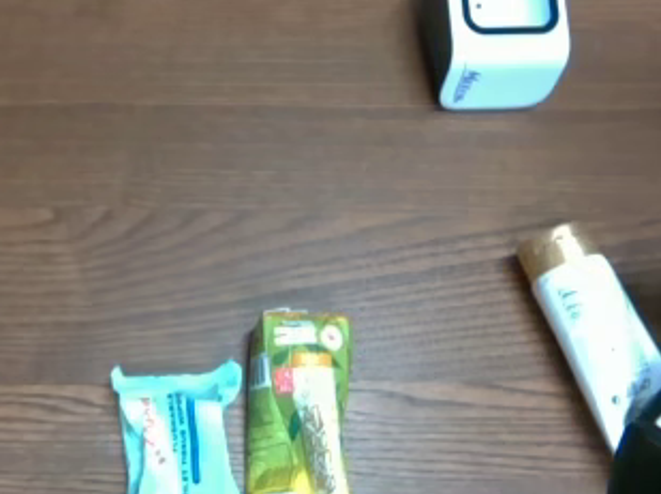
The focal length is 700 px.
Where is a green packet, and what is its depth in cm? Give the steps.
Location: (302, 343)
Edges: (248, 439), (340, 437)
Apparent size = √((340 - 248)² + (439 - 437)²) = 92 px
True size ≈ 5.3 cm
Depth = focal length × true size / apparent size = 700 × 5.3 / 92 = 40.3 cm
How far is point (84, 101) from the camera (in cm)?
51.7
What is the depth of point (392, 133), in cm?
52.3
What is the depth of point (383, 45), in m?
0.559
